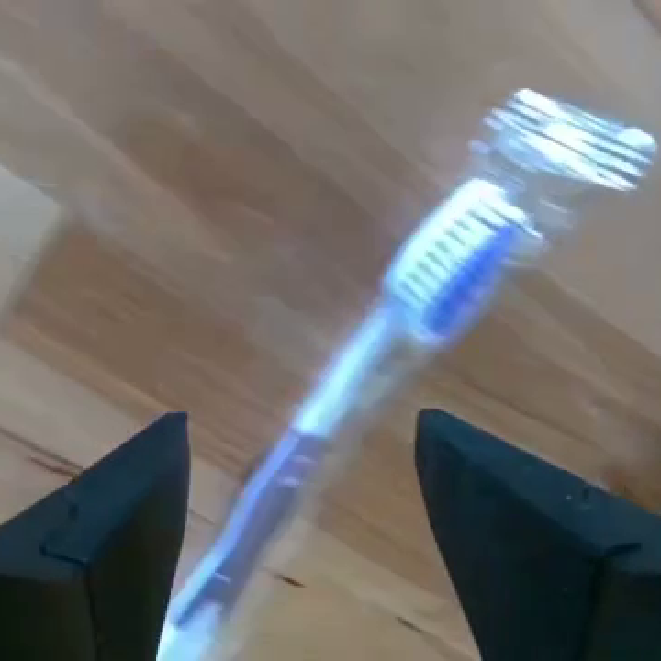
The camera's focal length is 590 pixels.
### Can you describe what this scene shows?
A blue and white toothbrush in clear plastic packaging lies diagonally on a wooden surface. Two dark gripper fingers come in from the lower corners, and the picture is somewhat blurry.

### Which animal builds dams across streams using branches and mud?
Beavers build dams across streams using branches and mud.

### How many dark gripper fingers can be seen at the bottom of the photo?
Two fingers

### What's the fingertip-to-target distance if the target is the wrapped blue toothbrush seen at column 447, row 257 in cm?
4.7 cm

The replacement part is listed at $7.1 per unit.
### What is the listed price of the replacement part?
The replacement part is listed at $7.1 per unit.

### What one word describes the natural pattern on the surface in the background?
Woodgrain

